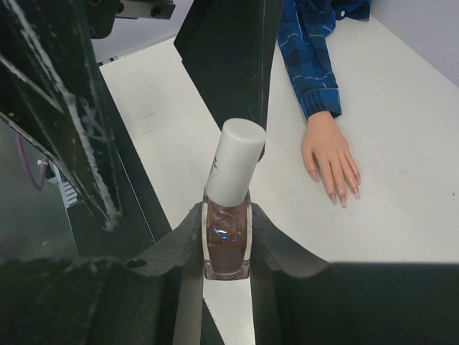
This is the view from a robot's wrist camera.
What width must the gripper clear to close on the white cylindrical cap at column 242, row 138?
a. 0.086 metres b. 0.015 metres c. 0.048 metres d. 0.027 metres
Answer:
b
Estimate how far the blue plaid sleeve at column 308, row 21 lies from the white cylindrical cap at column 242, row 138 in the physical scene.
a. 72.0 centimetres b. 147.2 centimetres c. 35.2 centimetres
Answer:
a
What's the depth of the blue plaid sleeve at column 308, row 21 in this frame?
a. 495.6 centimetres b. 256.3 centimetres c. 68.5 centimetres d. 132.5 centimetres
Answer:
c
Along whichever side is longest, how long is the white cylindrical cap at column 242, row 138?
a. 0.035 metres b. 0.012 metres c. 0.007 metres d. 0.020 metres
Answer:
a
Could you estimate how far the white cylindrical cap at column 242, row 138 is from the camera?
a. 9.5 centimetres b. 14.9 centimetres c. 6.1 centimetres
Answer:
a
